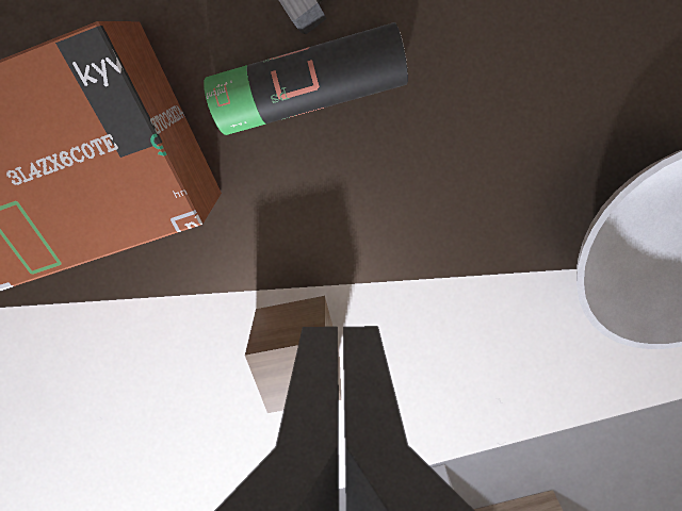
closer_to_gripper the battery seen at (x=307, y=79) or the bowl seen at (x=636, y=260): The battery.
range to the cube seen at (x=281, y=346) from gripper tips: 0.10m.
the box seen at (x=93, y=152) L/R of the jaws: Left.
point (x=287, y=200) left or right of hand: Left.
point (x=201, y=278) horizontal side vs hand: Left.
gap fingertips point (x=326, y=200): 0.11m.
